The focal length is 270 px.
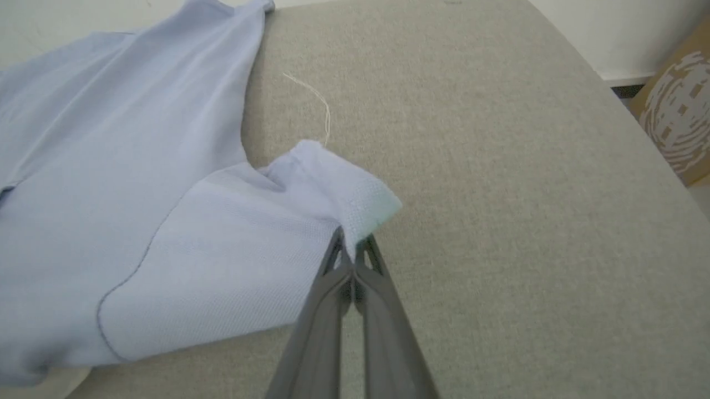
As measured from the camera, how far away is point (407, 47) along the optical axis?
265mm

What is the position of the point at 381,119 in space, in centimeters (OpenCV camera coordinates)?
(2.2, -6.1, 21.4)

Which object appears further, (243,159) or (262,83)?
(262,83)

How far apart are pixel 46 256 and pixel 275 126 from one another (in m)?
0.175

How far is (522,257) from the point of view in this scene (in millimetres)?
157

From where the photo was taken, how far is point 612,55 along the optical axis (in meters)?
0.594

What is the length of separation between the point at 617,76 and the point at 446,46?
0.698 metres

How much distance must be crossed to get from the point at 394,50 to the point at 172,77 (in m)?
0.210

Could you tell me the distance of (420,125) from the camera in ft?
0.684

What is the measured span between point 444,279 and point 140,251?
18.4 centimetres

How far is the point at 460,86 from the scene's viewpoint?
22.9 centimetres

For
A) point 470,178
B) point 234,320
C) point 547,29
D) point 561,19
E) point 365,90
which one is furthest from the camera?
point 561,19

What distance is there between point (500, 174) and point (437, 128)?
0.056 meters

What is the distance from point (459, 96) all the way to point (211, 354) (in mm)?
249

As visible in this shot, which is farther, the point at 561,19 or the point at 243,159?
the point at 561,19

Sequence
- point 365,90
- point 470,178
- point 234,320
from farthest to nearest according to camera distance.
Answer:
point 365,90
point 470,178
point 234,320

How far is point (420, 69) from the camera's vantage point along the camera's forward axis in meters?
0.244

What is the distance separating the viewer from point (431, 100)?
0.730 feet

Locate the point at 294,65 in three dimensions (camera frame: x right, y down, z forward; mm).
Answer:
(-56, -127, 260)

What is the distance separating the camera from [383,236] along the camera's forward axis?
0.169 meters

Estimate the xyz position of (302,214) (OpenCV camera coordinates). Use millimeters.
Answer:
(-29, 9, 154)

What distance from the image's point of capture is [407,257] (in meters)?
0.162
